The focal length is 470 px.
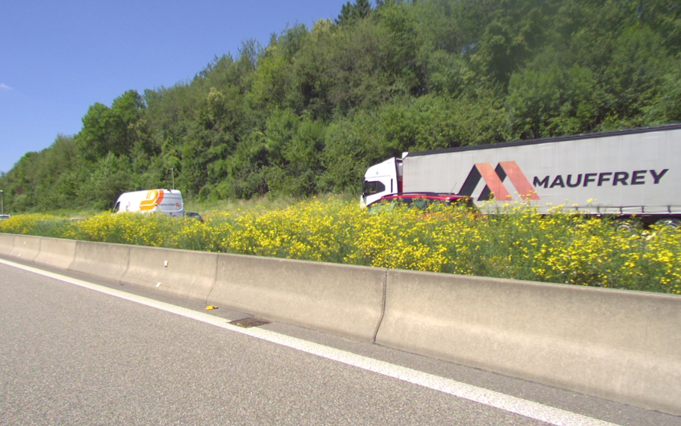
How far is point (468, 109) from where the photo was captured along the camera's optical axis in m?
35.1

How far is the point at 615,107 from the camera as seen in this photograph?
101 ft

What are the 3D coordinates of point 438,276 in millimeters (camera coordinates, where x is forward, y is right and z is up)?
(5028, 1017, -649)

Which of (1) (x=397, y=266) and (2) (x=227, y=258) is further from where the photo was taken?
(2) (x=227, y=258)

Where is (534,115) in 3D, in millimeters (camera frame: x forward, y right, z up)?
(31673, 12610, 6210)

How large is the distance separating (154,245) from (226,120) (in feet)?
182

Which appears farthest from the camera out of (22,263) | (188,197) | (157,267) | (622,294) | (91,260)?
(188,197)

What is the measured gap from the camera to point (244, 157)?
174ft

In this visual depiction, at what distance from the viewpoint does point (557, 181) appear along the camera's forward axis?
61.2ft

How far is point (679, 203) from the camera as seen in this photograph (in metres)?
16.2

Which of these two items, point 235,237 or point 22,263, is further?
point 22,263

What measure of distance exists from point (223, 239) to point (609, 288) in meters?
6.69

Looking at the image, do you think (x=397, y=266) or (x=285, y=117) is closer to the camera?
(x=397, y=266)

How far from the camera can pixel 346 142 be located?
1643 inches

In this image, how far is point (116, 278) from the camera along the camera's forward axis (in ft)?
33.1

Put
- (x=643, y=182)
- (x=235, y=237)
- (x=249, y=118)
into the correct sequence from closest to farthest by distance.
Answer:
(x=235, y=237) < (x=643, y=182) < (x=249, y=118)

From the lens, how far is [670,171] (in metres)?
16.3

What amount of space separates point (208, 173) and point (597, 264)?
58.8 m

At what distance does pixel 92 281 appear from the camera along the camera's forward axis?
10.4 m

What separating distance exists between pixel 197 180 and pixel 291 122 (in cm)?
2285

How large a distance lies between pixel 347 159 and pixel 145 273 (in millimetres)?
30336

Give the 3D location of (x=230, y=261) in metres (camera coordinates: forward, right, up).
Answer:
(7.54, -1.78, -0.76)

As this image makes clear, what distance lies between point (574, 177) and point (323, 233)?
14.6m
